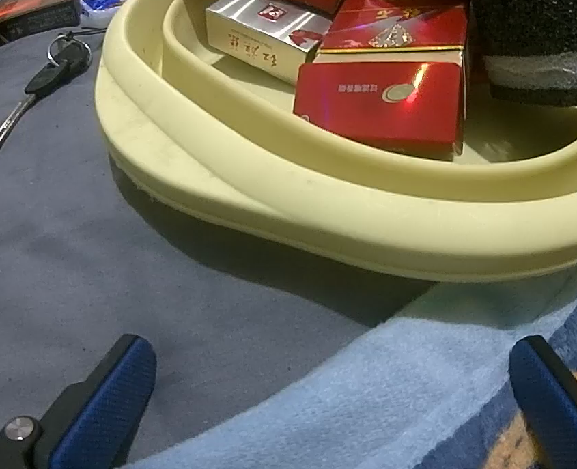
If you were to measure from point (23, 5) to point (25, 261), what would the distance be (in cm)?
22.1

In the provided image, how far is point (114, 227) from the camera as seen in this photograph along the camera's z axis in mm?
140

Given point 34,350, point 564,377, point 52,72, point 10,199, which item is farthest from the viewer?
point 52,72

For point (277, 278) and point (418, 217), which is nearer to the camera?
point (418, 217)

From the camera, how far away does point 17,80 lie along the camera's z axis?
20.0cm

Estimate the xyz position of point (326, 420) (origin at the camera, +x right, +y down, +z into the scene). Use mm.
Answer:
(8, 44, 93)

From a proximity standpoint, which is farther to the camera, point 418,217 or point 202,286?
point 202,286

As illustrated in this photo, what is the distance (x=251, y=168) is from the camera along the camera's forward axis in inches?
3.89

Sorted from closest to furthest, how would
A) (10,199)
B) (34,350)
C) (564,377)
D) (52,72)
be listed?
1. (564,377)
2. (34,350)
3. (10,199)
4. (52,72)

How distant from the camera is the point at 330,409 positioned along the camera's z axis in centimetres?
9.4

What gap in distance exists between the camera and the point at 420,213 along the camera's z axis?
88mm

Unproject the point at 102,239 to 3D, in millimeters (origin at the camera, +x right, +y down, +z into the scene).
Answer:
(-65, 2, 138)

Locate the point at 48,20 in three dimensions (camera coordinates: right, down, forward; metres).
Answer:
(-0.167, -0.142, 0.225)

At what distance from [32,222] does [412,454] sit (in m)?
0.151

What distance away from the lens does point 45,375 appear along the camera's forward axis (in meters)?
0.109

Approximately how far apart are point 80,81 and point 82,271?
117 mm

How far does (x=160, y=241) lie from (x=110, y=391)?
0.062 m

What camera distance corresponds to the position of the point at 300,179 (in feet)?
0.312

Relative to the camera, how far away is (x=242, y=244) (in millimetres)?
136

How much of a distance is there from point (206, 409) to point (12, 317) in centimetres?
7.6

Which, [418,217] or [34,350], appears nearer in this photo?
[418,217]

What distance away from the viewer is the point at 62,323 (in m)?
0.120

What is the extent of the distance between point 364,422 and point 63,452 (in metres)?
0.067
